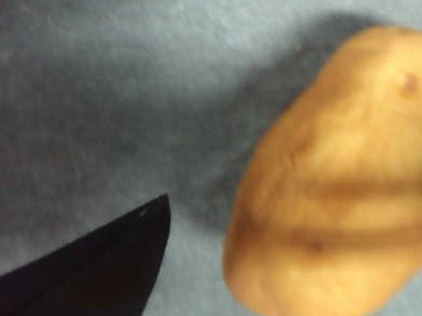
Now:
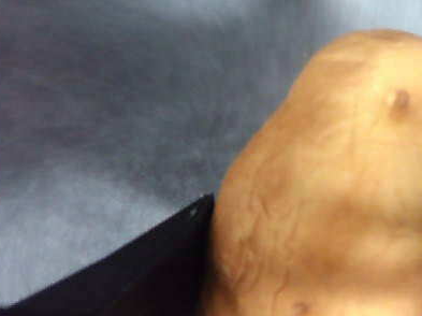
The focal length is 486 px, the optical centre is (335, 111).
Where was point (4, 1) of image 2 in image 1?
out of view
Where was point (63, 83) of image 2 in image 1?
[72, 131]
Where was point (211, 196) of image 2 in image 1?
on the gripper
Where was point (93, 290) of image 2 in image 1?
on the gripper
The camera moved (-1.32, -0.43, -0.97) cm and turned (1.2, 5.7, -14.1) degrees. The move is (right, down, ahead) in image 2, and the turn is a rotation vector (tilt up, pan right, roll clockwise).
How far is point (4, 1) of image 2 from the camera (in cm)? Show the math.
Match in image 1: out of view, so can't triangulate
Estimated depth ≈ 16.5 cm
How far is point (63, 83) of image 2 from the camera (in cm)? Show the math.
Match in image 1: (72, 131)
Lens distortion: small
With the camera's turn undone = (72, 131) rotated by (-1.2, -5.7, 14.1) degrees = (8, 68)
Parallax in x = 8 − 63 = -55 px
Pixels from centre = 8 − 335 = -327 px
Depth = (focal length × move right − pixels from centre × move ahead) / parallax = (486 × (-1.32) − (-327) × (-0.97)) / (-55) = (-641.52 − 317.19) / (-55) = -958.71 / (-55) = 17.4 cm
